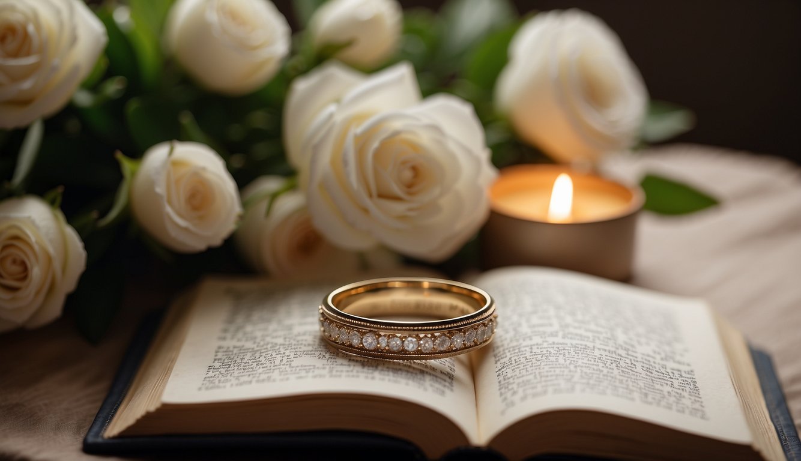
camera depth of the open book page at pixel x=296, y=356 - 180 mm
